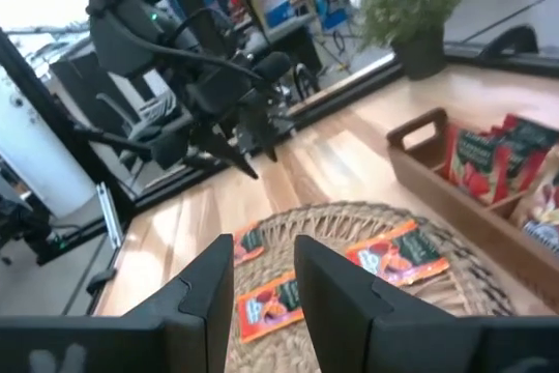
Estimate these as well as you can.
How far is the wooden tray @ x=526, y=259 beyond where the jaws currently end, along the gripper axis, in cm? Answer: 9.6
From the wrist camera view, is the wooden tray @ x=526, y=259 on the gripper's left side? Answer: no
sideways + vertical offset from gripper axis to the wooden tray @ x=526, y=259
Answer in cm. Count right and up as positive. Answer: (18.4, -6.6)
